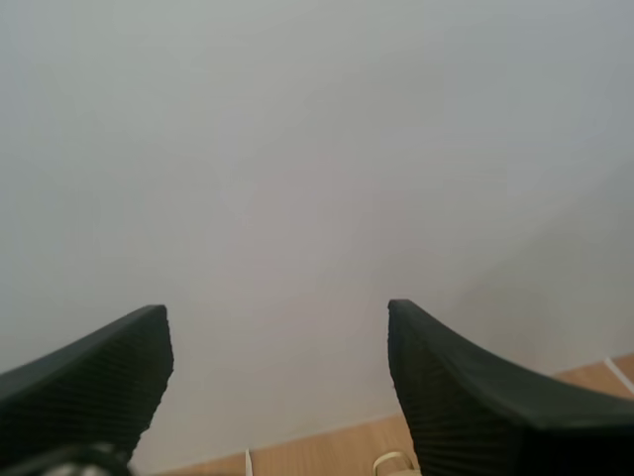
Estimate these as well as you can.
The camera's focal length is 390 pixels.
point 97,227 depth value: 37 centimeters.
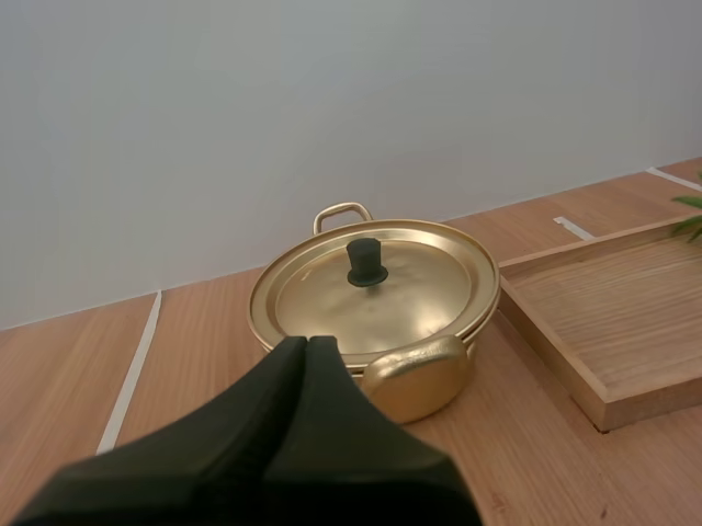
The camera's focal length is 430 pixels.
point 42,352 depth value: 42 centimeters.
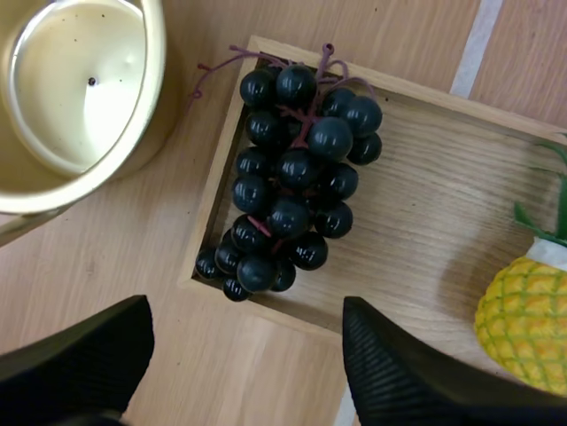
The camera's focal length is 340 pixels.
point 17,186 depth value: 19 centimeters.
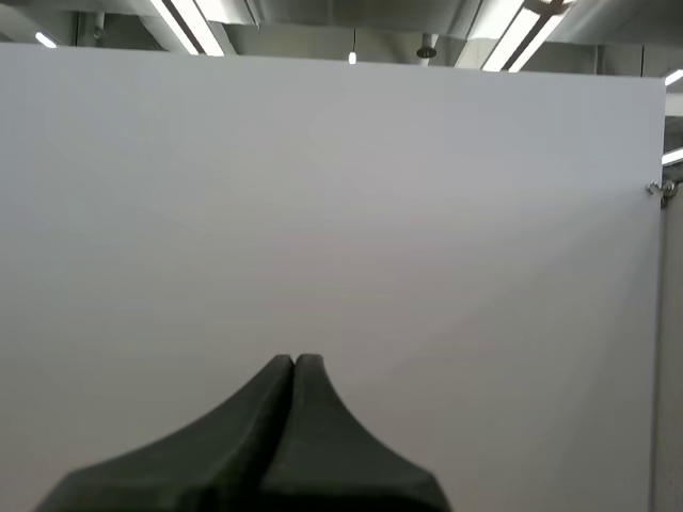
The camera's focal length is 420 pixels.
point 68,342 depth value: 59 centimeters.
